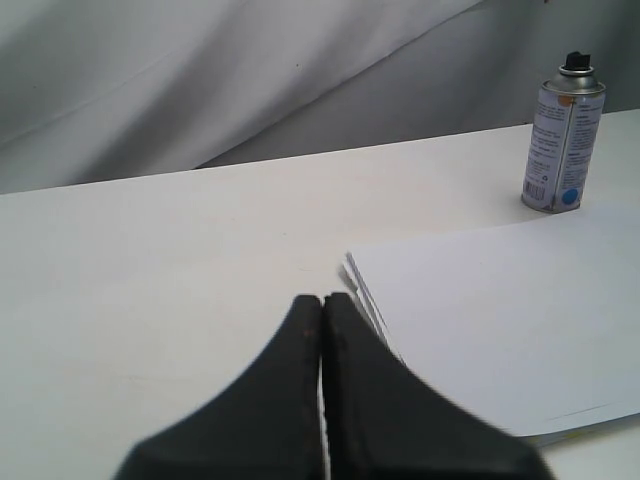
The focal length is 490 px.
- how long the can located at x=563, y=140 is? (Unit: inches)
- 6.4 inches
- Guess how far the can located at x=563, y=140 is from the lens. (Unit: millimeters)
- 496 millimeters
